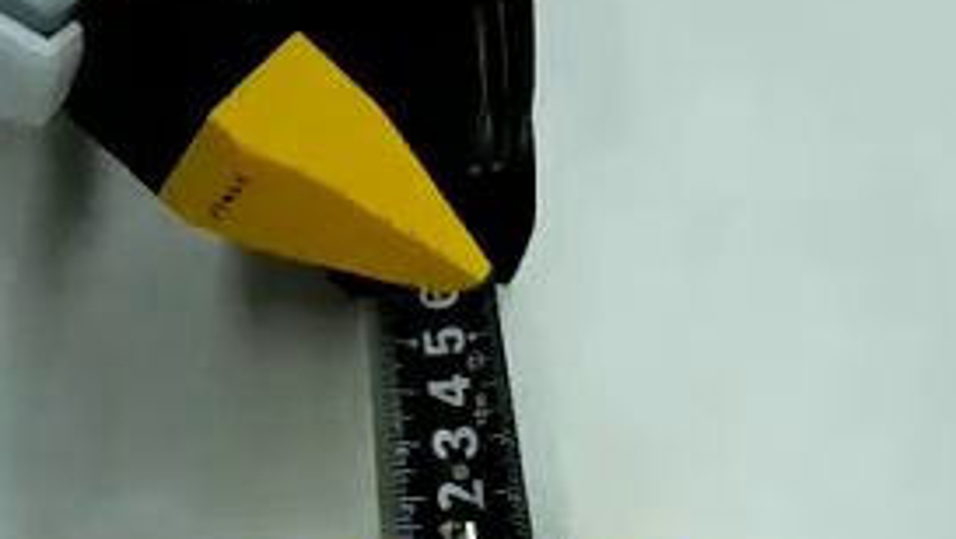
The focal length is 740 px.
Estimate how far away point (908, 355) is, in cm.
13.9
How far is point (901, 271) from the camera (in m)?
0.149
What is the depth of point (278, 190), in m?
0.098
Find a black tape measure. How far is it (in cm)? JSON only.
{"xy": [460, 537], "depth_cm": 11.0}
